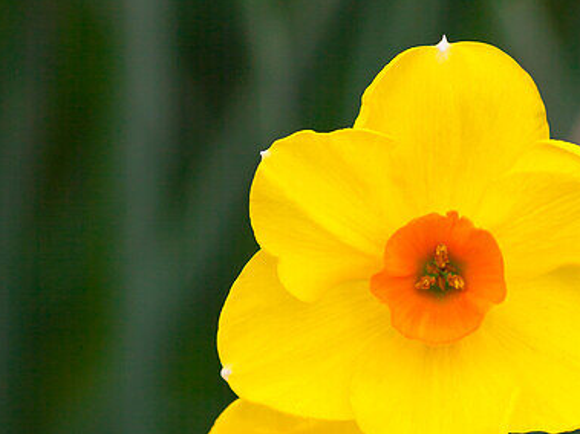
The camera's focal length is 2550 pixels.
### So how far away from us is the narcissus bloom seen at (441, 274) in this picture? (in centimeters)
23.7 cm

### how wide the yellow petal seen at (455, 121) is? (in centimeters)
1.7 cm

### Width of the daffodil center cup seen at (439, 277) please. (in centimeters)
1.2 cm

### What's the z-distance of the daffodil center cup seen at (439, 277) from the camera? (in centimeters)
23.7 cm

### Depth reading at the yellow petal seen at (455, 121)? (in centimeters)
23.3 cm

### Please give distance of the daffodil center cup seen at (439, 277) from the yellow petal seen at (455, 121). (in centimeters)
1.5 cm

